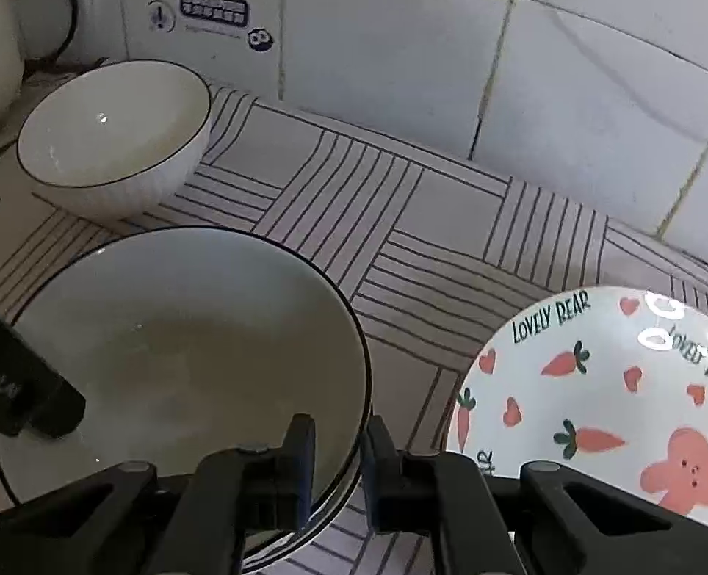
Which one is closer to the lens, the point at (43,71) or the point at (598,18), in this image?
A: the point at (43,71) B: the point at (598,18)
B
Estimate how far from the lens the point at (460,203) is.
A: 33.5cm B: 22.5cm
A
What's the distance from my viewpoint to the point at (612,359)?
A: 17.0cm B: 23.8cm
B
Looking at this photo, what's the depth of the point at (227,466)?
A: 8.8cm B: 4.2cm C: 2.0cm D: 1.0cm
A
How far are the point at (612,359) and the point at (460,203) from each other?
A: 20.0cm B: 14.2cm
B
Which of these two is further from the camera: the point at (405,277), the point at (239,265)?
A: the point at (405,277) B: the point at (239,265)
A
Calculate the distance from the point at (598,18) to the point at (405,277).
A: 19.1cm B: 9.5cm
A
